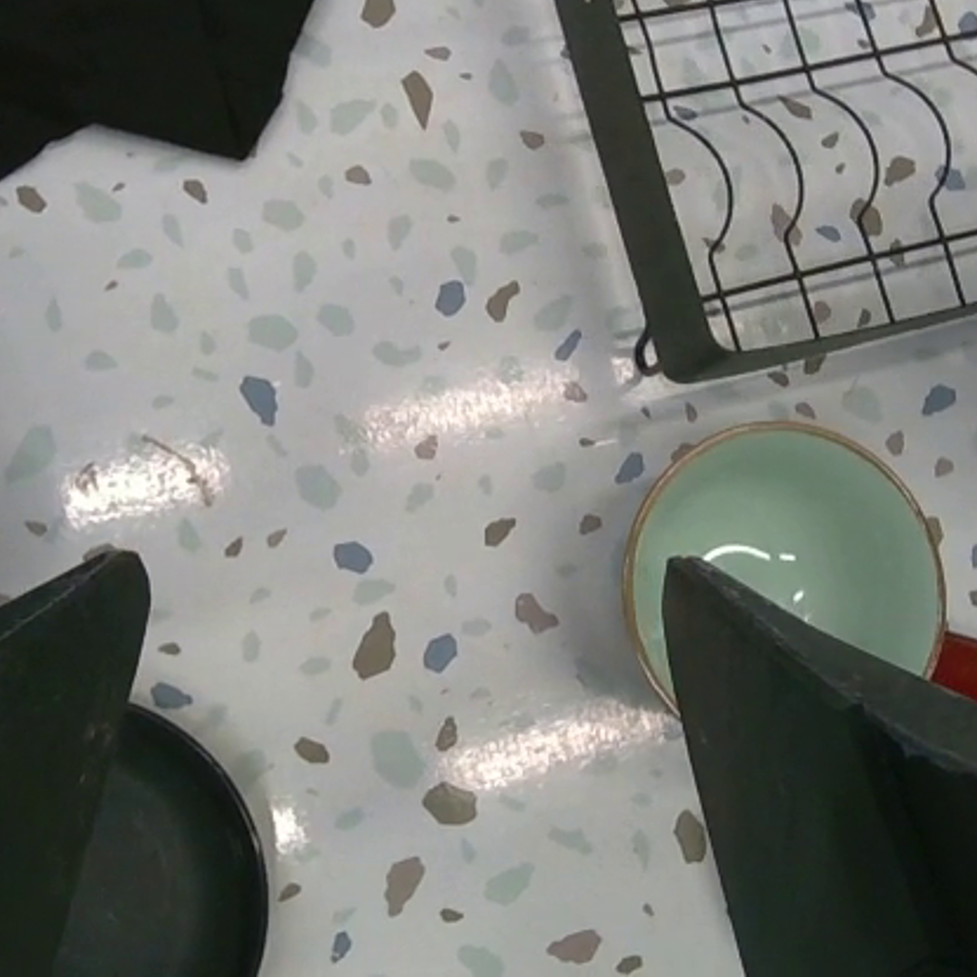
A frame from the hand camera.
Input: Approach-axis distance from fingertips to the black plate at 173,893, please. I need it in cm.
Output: 1.1 centimeters
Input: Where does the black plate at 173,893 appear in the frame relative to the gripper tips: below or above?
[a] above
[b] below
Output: b
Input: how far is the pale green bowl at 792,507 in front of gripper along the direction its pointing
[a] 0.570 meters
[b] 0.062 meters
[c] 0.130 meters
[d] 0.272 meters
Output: c
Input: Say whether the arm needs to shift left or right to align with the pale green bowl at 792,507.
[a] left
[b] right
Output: b
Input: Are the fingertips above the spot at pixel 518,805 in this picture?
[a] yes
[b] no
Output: a
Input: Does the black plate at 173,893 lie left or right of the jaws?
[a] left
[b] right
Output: a
